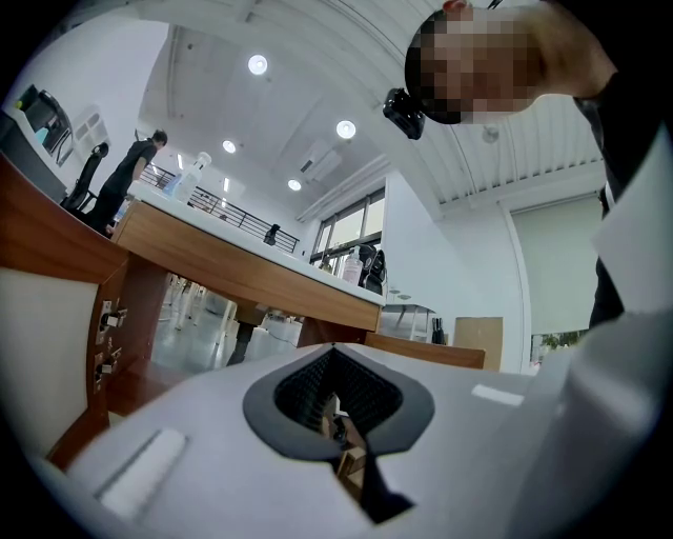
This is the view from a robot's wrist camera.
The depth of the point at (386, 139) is 148 cm.
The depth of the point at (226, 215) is 542 cm.
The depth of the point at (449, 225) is 223 cm.
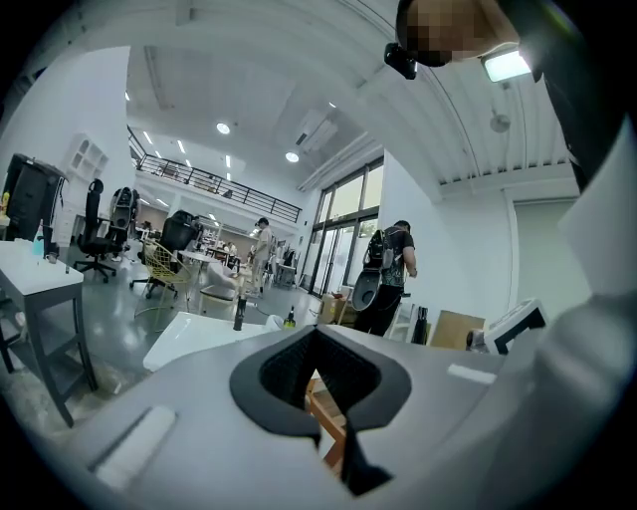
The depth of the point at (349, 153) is 429 cm.
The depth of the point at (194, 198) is 471 cm.
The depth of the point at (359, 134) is 398 cm.
